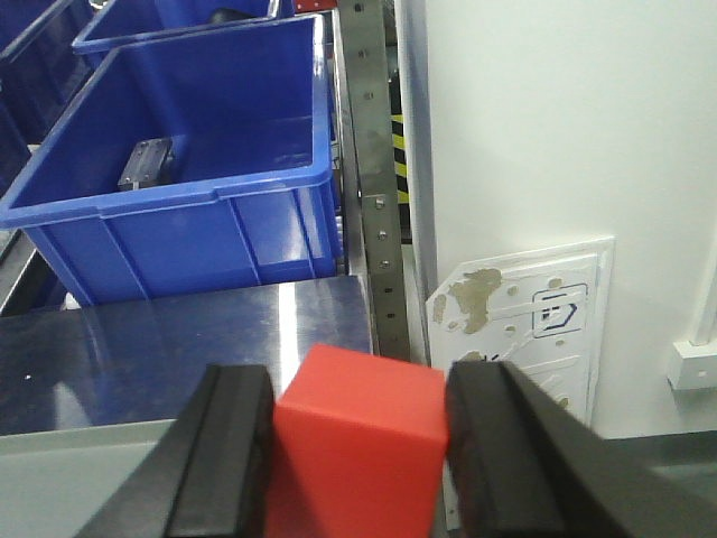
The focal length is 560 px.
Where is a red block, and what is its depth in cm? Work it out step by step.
Pixel: (362, 430)
Opposite edges: (277, 440), (444, 453)
Size in the image = sqrt((444 - 277)^2 + (453 - 440)^2) = 168 px
Physical size ≈ 2.9 cm
Distance from the camera = focal length * physical size / size in the image = 560 * 2.9 / 168 = 9.7 cm
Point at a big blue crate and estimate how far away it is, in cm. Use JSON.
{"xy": [238, 94], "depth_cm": 99.2}
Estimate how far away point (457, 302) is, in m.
0.934
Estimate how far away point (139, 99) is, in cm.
96.3
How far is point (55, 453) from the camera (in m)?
0.484
